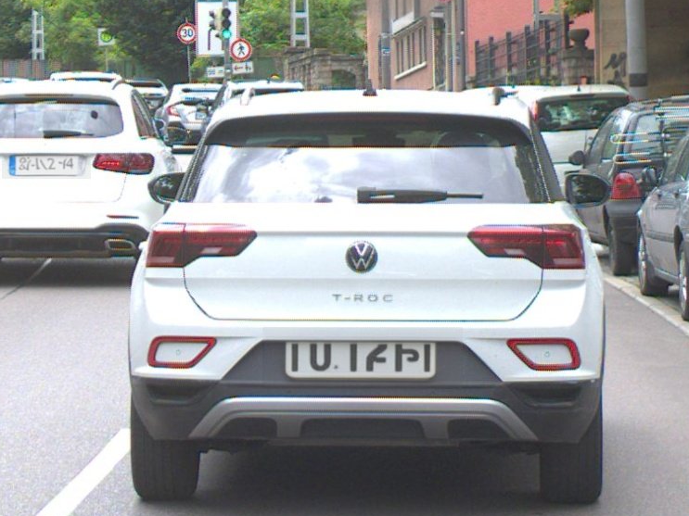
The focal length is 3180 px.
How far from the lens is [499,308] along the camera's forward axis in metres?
10.8

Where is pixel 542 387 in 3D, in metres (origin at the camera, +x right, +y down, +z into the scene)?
(0.66, 0.43, 10.72)

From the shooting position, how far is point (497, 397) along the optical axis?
35.3ft

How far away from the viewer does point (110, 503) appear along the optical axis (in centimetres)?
1219

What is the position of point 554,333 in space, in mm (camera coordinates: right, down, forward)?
(710, 251, 10844)

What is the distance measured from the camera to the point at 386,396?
10.8 meters

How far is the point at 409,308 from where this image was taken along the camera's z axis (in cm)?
1079

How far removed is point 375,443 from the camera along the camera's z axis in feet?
35.3

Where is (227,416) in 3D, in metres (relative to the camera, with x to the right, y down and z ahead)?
(-0.40, 0.54, 10.81)

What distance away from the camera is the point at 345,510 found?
12.0 meters

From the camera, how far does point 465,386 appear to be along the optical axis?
35.0ft

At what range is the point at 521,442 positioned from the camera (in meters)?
10.8
